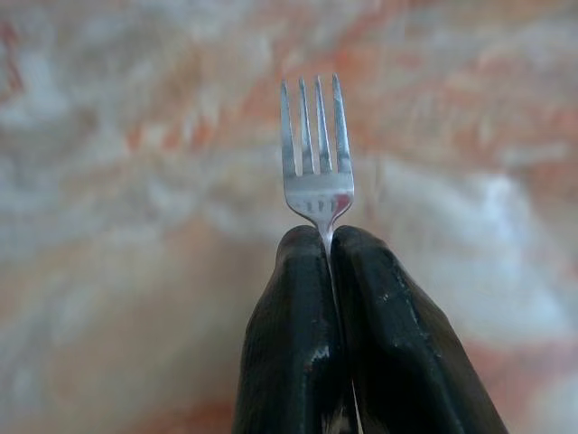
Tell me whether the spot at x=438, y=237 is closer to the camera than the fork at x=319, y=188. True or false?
false

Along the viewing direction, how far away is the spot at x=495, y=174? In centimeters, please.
From the lens, the spot at x=495, y=174 is about 18.1 centimeters away.

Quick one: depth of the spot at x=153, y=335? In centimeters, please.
Seen from the camera, the spot at x=153, y=335 lies at a depth of 13.8 centimeters.

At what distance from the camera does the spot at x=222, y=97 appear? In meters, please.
The spot at x=222, y=97 appears at a camera distance of 0.245 meters.

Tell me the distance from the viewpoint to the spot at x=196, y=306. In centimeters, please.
From where the picture was taken, the spot at x=196, y=306 is about 14.5 centimeters away.

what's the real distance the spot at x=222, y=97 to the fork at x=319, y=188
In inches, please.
As the crow flies, the spot at x=222, y=97 to the fork at x=319, y=188 is 6.1 inches.

